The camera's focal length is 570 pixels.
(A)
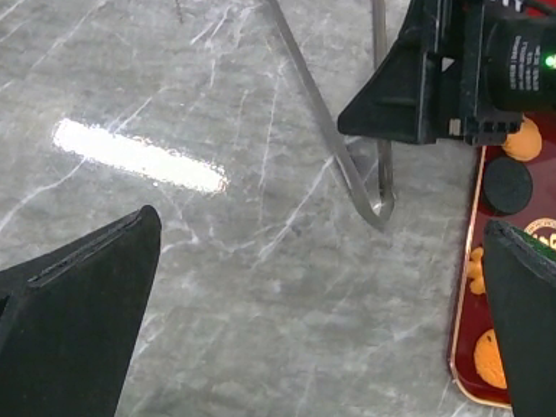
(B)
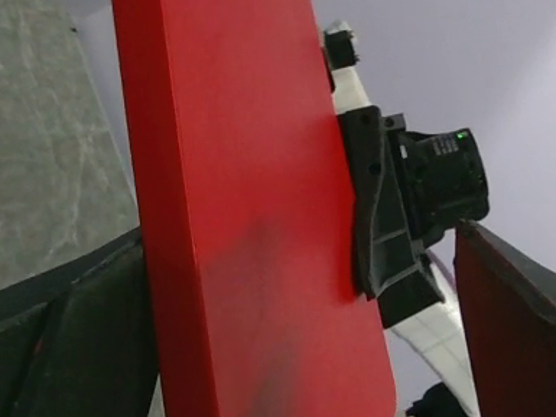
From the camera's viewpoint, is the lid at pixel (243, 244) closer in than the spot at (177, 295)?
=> no
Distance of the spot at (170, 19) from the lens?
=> 13.1 cm
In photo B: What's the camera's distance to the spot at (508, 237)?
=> 86.3 cm
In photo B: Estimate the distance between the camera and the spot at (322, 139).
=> 27.2 cm
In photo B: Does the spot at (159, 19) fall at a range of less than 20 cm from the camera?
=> yes
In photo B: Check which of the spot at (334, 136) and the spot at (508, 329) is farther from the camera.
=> the spot at (334, 136)
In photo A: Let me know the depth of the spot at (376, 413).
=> 40.2 cm
